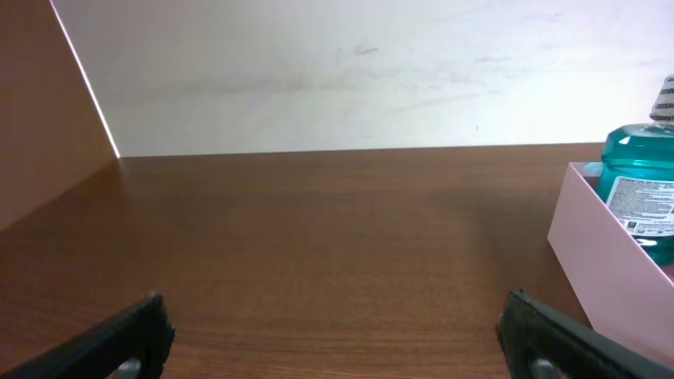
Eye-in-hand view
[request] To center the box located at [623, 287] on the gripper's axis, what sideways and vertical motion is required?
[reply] Move 19.8 centimetres right and 9.1 centimetres down.
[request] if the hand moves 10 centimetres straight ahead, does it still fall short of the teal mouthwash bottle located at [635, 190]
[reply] Yes.
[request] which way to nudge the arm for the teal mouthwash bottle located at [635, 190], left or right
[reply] The answer is right.
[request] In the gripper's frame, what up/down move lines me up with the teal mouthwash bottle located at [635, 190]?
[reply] Shift 5.3 centimetres down.
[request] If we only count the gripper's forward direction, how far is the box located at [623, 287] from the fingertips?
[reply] Around 11.0 centimetres forward.
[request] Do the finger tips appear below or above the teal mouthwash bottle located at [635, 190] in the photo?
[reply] In the photo, the finger tips are below the teal mouthwash bottle located at [635, 190].
